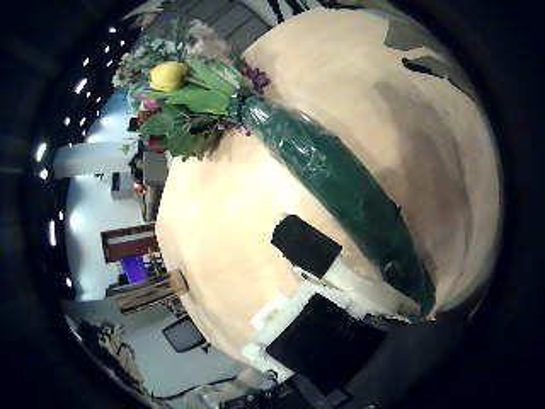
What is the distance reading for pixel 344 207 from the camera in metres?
0.069

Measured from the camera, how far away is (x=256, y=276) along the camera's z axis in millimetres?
171

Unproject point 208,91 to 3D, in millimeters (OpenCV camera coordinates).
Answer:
(-55, -102, 88)

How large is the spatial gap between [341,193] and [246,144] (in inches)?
5.52

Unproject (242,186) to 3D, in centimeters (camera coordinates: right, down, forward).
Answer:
(-3.5, -2.0, 17.1)

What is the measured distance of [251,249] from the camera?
6.74 inches

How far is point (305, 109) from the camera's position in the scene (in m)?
0.117

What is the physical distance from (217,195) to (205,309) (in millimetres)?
407

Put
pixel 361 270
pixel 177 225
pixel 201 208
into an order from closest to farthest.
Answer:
pixel 361 270
pixel 201 208
pixel 177 225

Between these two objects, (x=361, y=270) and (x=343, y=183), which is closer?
(x=343, y=183)

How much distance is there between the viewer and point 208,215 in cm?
22.5

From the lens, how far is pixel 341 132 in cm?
10.1

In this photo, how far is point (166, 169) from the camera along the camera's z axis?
2235mm

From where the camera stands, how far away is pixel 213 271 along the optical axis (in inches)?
9.38

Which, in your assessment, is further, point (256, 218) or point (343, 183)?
point (256, 218)

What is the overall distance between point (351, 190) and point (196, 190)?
26.8 cm

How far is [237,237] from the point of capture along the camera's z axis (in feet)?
0.607

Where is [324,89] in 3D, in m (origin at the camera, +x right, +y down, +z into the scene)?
(0.060, -0.120, 0.102)

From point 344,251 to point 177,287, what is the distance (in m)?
0.517

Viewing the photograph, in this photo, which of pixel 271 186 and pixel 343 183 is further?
pixel 271 186

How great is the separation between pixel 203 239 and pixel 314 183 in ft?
0.827

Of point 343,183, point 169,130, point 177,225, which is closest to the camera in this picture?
point 343,183
